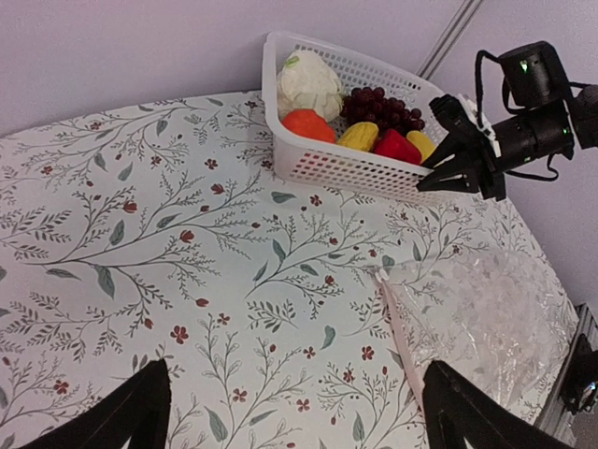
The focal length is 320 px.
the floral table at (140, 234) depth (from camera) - 30.9 cm.
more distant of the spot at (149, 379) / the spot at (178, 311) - The spot at (178, 311).
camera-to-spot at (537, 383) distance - 37.4 cm.
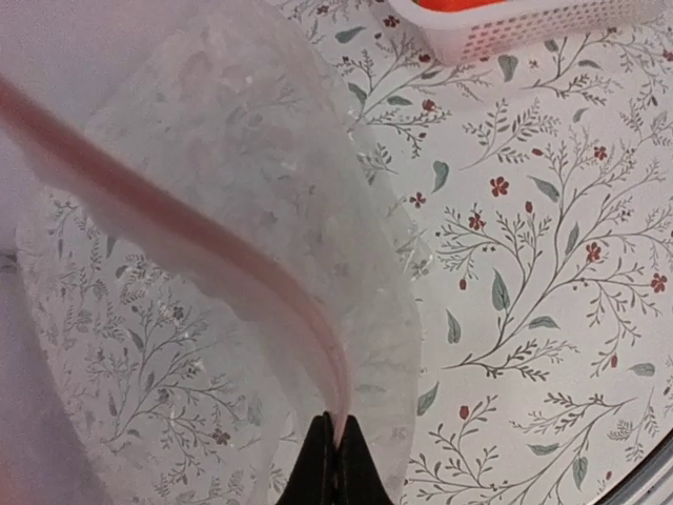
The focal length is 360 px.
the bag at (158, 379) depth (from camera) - 32.1 cm.
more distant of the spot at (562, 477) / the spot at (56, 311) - The spot at (56, 311).
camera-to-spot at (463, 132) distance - 27.8 cm.
